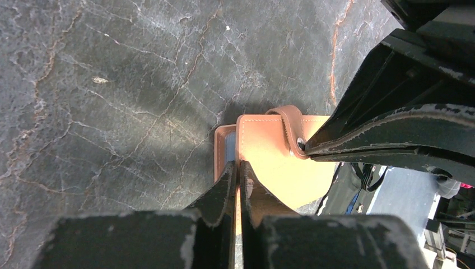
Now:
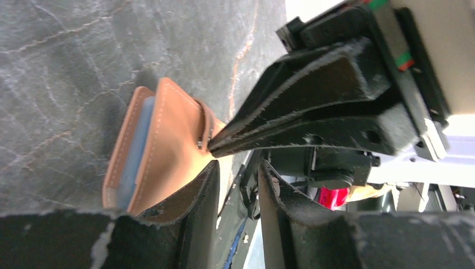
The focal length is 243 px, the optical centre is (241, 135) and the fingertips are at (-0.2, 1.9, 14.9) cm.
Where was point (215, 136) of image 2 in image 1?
[310, 140]
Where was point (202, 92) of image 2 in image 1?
[292, 92]
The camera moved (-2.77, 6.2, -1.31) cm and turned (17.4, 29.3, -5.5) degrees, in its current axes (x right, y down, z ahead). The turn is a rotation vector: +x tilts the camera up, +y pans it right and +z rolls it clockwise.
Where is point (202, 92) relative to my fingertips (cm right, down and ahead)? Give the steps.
In image 1: (292, 92)
Lens distortion: small
With the camera's turn undone = (292, 92) rotated by (-17.4, -29.3, 5.5) degrees = (164, 167)
Shift in y = 167 - 92 = 75 px
Pixels from centre = 167 - 135 = 32 px
Depth = (focal length * move down - pixels from centre * move ahead) / shift = (243 * 6.2 - 32 * (-1.31)) / 75 = (1506.6 - (-41.92)) / 75 = 1548.52 / 75 = 20.6 cm
Right of the camera = (x - centre x) * depth / focal length = (202 - 241) * 20.6 / 243 = -3.3 cm
Down from the camera = (y - centre y) * depth / focal length = (92 - 135) * 20.6 / 243 = -3.6 cm
Offset = (right, down, depth) - fingertips = (-3.3, -3.6, 20.6) - (-0.2, 1.9, 14.9) = (-3.1, -5.5, 5.7) cm
Between the fingers? no
